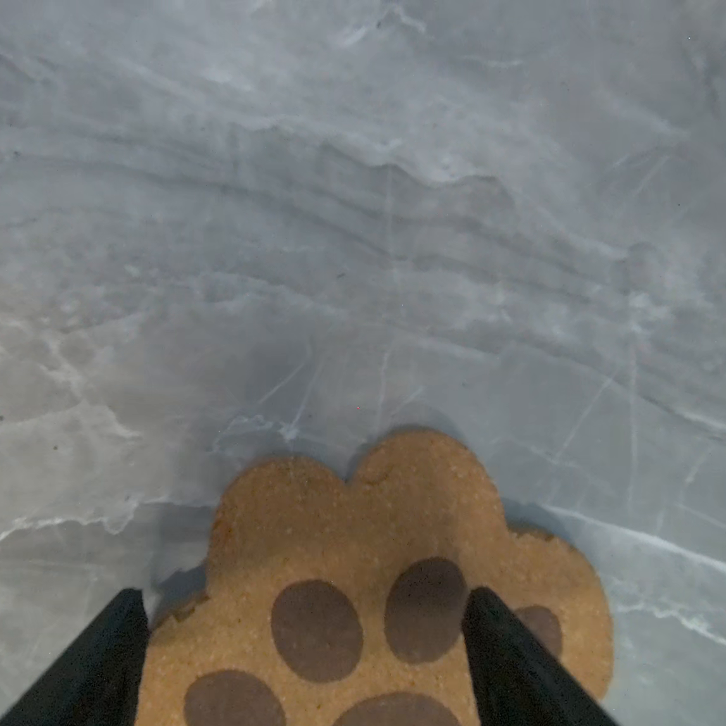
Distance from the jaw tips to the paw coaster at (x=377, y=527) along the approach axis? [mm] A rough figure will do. 15 millimetres
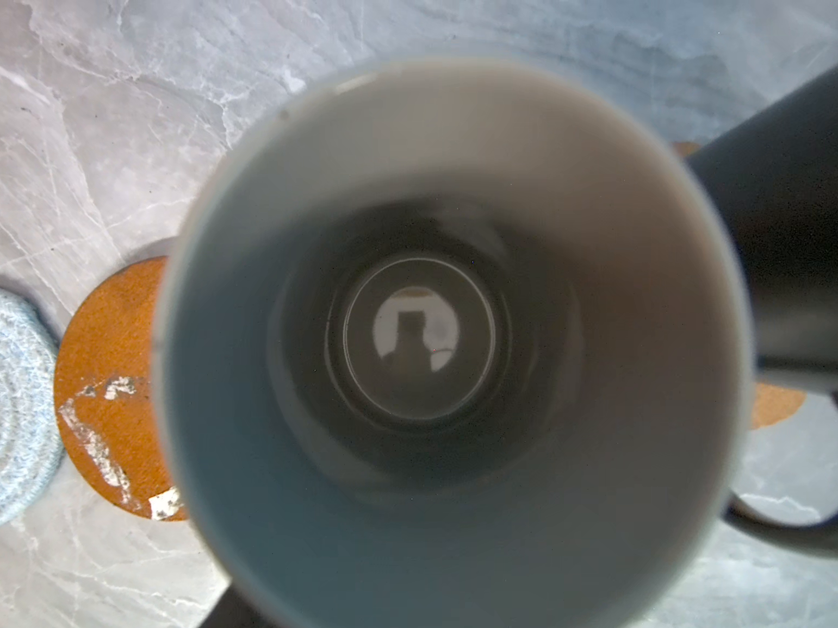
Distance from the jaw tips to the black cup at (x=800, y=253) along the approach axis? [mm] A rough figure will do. 12 millimetres
